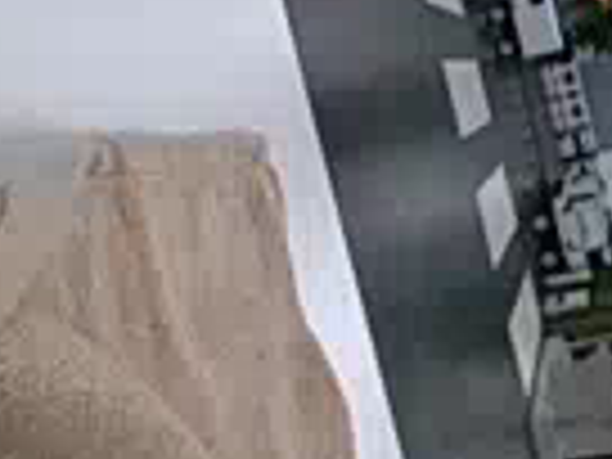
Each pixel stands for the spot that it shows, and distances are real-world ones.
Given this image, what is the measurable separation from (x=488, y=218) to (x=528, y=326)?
3.780 ft

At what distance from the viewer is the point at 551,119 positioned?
11.163 m

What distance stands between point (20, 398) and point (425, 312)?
4.364 m

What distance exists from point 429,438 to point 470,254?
2034 mm

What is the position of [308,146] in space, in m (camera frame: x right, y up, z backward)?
(0.001, 0.047, -0.548)

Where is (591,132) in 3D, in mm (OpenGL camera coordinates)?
(3239, 1103, -11014)

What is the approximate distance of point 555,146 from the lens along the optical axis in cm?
1121.0

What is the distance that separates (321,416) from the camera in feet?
1.436

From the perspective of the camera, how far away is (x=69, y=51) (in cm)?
32.7

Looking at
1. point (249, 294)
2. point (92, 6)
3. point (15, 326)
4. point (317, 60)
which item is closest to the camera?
point (15, 326)

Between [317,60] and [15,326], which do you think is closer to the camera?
[15,326]

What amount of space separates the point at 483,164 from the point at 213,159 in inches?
278.05

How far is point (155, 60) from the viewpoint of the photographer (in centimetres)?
38.8

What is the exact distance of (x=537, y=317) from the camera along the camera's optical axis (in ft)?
27.077

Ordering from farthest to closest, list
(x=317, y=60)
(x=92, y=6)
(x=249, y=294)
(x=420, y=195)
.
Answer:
(x=420, y=195), (x=317, y=60), (x=249, y=294), (x=92, y=6)

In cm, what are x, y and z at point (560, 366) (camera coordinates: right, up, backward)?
(212.7, -114.4, -820.0)

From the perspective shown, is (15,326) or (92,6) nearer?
(15,326)

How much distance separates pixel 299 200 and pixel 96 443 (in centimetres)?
27.9

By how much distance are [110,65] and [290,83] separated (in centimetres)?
20.4

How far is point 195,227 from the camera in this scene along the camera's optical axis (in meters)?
0.370

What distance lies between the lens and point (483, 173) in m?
7.236

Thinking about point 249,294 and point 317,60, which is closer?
point 249,294

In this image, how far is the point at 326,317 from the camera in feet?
1.700
